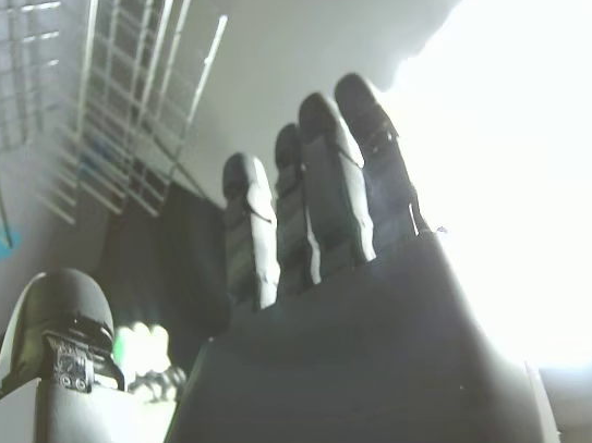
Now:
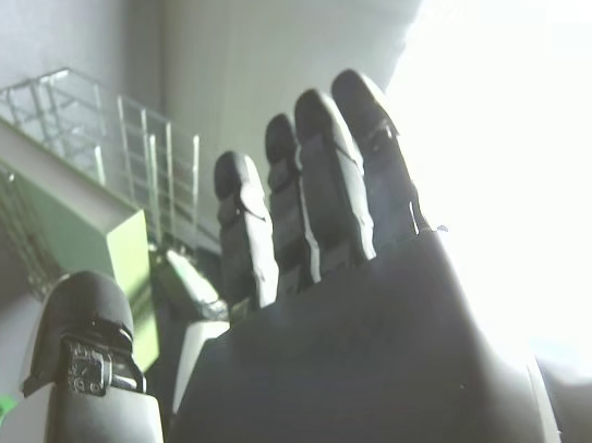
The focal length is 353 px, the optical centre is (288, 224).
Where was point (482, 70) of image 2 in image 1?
[534, 46]
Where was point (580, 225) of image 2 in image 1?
[557, 230]
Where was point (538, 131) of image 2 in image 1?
[560, 127]
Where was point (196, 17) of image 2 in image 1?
out of view
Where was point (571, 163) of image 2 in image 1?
[576, 168]
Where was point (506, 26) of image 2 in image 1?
[576, 4]
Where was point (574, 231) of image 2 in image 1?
[549, 234]
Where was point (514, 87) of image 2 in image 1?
[557, 74]
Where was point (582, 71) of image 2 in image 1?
out of view
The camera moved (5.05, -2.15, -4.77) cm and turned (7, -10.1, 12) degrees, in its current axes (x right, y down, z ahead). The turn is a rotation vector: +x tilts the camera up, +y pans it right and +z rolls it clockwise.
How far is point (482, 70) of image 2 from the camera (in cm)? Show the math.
Same point in image 1: (534, 46)
Lens distortion: small
Corrected for the turn = (534, 46) rotated by (-7, 10.1, -12) degrees = (574, 21)
Disparity in x = 574 − 482 = 92 px
Pixels from centre = 574 − 288 = 286 px
Depth = (focal length × move right − pixels from centre × move ahead) / disparity = (353 × 5.05 − 286 × (-4.77)) / 92 = (1782.65 − (-1364.22)) / 92 = 3146.87 / 92 = 34.2 cm
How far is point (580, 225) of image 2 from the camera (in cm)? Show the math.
Same point in image 1: (557, 230)
Lens distortion: small
Corrected for the turn = (557, 230) rotated by (-7, 10.1, -12) degrees = (670, 205)
Disparity in x = 670 − 580 = 90 px
Pixels from centre = 670 − 288 = 382 px
Depth = (focal length × move right − pixels from centre × move ahead) / disparity = (353 × 5.05 − 382 × (-4.77)) / 90 = (1782.65 − (-1822.14)) / 90 = 3604.79 / 90 = 40.1 cm
